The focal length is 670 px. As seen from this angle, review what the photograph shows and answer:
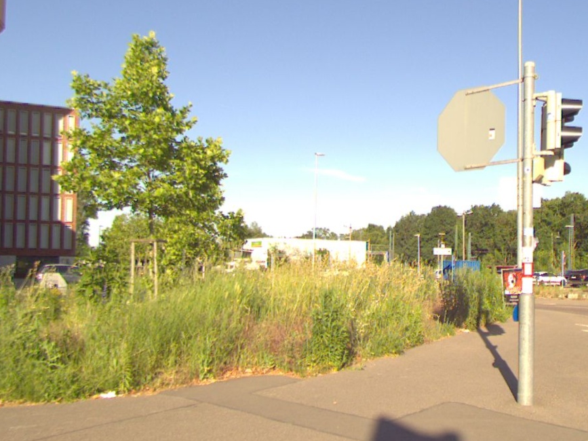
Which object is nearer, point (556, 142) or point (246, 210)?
point (556, 142)

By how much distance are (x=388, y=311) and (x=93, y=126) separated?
26.8 ft

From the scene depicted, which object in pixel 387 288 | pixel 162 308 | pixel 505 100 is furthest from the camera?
pixel 387 288

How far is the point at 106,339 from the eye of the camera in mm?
7767

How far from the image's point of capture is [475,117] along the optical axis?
7382 mm

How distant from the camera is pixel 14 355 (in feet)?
23.4

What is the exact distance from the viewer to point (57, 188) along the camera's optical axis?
15.5m

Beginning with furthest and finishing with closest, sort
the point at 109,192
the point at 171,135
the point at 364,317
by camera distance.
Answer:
the point at 171,135 > the point at 109,192 > the point at 364,317

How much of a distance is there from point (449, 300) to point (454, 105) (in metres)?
6.03

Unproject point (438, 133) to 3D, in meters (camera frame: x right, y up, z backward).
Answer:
(1.66, 0.95, -7.64)

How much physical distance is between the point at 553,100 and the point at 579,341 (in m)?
5.61

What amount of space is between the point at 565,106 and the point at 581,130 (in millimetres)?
279

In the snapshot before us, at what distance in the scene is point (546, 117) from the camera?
6828 mm

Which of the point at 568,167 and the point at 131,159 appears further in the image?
the point at 131,159

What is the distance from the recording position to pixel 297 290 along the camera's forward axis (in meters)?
11.4

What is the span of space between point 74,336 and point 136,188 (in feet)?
26.7

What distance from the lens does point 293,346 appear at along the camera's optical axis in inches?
331

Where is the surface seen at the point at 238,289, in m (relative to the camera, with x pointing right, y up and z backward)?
(-0.73, -0.90, -9.19)

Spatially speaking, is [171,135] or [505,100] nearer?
[505,100]

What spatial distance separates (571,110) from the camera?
6661mm

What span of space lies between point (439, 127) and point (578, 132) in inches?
64.3

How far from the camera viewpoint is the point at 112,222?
176 feet

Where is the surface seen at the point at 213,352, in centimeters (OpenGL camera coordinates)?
(-96, -154, -821)
